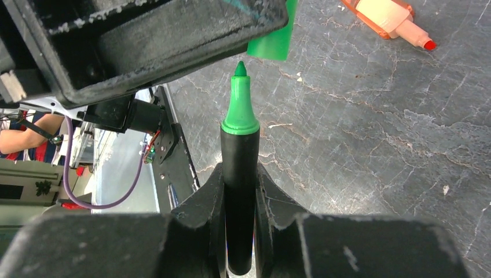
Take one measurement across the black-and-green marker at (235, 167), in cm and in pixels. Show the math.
Actual size ~ 1.4 cm
Opposite edges: (223, 167), (256, 169)
Size in the image = sqrt((256 - 223)**2 + (169 - 167)**2) = 33 px
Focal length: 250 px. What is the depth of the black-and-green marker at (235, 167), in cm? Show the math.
Distance = focal length * actual size / size in the image = 250 * 1.4 / 33 = 10.6 cm
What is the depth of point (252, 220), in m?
0.120
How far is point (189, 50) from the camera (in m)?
0.088
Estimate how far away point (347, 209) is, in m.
0.200
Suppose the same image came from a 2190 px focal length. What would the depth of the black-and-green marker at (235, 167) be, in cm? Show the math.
Distance = focal length * actual size / size in the image = 2190 * 1.4 / 33 = 92.9 cm
